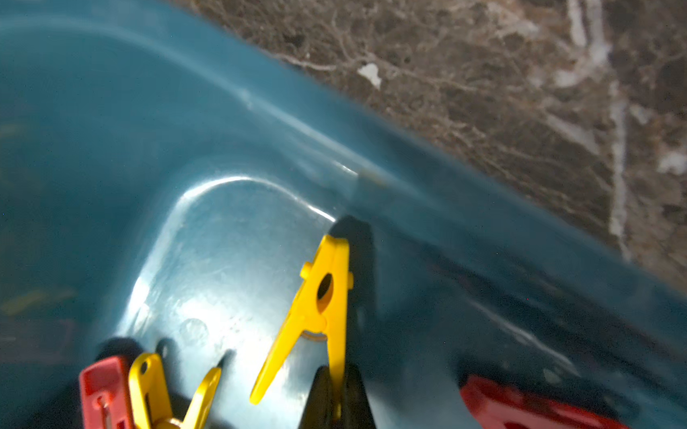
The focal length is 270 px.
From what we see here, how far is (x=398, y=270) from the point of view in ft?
0.311

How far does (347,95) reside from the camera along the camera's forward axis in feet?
0.315

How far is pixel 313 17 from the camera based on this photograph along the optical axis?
0.095 metres

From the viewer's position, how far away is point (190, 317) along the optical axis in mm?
100

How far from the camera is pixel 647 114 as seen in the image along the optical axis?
91 millimetres

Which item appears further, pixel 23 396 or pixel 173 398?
pixel 173 398

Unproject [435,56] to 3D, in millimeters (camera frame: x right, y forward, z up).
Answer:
(31, 93, 49)

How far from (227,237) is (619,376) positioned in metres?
0.141

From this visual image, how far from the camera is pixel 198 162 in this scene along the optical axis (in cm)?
9.4

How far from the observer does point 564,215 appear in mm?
94

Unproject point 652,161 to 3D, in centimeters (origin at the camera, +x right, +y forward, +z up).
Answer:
(9.9, 9.1, 1.6)

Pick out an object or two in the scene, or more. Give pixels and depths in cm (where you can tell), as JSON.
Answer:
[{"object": "yellow clothespin", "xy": [317, 308], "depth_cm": 8.4}, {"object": "storage box", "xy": [242, 112]}]

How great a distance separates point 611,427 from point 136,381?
0.162 meters

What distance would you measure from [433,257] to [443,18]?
0.074m

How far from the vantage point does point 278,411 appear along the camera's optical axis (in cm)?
10.0
